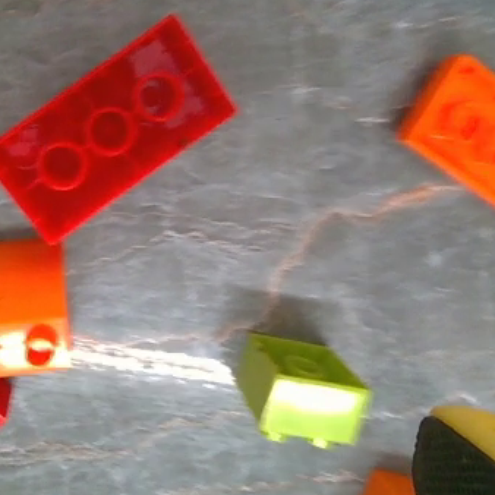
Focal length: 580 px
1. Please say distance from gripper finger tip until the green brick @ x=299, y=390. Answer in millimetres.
87
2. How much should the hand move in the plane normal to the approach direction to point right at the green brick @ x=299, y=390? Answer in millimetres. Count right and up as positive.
[34, -48]
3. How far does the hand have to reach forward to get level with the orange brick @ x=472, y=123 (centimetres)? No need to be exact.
11
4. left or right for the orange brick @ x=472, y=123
right
